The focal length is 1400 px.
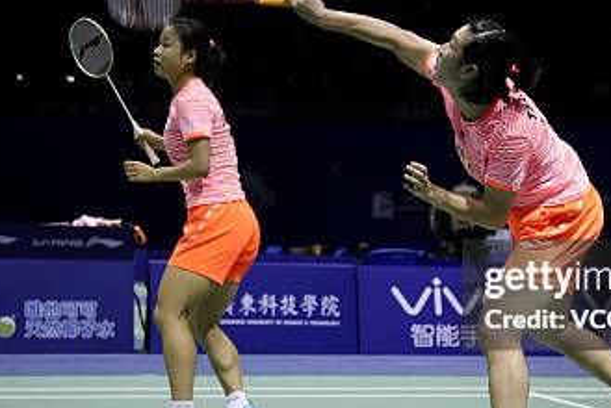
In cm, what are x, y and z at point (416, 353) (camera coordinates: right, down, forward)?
(102, 137, 1283)

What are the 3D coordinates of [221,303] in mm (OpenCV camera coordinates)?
(-366, 436, 6157)

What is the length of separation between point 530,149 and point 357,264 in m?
8.59

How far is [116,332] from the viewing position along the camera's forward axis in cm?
1251

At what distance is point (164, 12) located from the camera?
716 centimetres

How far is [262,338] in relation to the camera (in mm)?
12700

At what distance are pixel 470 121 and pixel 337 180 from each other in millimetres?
20851

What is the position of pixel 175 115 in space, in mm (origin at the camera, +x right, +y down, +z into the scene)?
(-556, -378, 5988)

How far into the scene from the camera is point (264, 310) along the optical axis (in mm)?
12686

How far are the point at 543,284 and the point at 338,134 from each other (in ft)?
68.5

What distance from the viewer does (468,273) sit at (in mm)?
12737

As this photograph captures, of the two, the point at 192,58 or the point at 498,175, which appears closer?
the point at 498,175

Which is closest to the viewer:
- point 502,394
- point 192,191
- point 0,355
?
point 502,394

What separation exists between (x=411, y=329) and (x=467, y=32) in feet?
27.9

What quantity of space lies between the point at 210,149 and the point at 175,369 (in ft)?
3.12

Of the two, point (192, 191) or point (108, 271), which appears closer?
point (192, 191)

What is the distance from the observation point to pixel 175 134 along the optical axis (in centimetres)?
606

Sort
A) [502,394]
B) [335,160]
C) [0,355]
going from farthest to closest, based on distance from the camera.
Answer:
[335,160] → [0,355] → [502,394]

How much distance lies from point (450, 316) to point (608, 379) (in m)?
7.76

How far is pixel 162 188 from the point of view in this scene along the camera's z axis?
25403mm

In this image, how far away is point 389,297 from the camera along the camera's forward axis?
42.4 feet

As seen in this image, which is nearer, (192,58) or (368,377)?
(192,58)

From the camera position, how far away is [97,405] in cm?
846
